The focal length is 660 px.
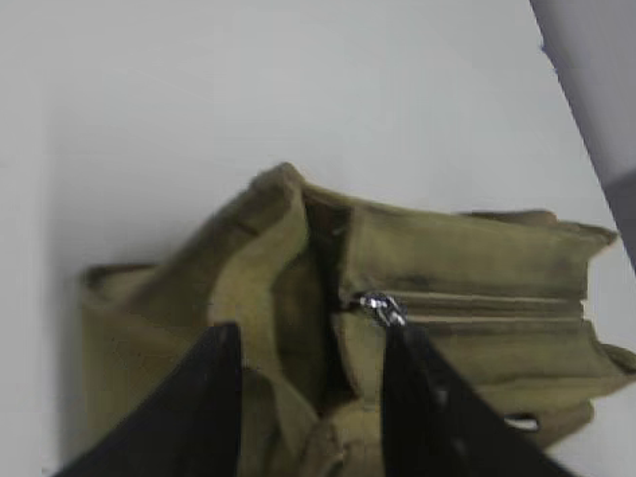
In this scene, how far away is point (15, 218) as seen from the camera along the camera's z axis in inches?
11.15

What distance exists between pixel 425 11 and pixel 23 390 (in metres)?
0.442

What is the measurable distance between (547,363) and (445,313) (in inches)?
2.71

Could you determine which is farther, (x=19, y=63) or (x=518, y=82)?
(x=518, y=82)

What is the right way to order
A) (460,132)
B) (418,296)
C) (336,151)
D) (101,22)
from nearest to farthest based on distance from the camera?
(418,296) < (101,22) < (336,151) < (460,132)

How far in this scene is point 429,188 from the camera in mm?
491

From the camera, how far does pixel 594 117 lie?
2.568ft

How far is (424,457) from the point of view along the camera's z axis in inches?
3.63

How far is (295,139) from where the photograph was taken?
41.2cm

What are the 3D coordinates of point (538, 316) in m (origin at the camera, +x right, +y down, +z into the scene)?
(0.106, 0.037, 0.325)

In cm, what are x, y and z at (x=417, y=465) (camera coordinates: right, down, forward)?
(1.4, 3.2, 9.7)

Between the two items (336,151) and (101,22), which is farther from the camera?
(336,151)

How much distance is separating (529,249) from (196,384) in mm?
254

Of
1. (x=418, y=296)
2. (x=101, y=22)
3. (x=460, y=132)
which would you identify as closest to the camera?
(x=418, y=296)

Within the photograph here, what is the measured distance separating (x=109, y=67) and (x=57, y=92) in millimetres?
35

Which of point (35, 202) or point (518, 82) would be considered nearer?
point (35, 202)

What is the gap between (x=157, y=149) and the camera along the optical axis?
1.123 feet

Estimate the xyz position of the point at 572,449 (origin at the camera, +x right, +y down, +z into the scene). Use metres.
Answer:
(0.195, 0.162, 0.530)

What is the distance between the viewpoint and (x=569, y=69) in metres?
0.784

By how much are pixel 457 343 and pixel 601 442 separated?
1.124 ft

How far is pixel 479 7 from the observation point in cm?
62.1

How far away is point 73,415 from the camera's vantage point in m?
0.276

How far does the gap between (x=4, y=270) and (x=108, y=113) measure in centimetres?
9.8
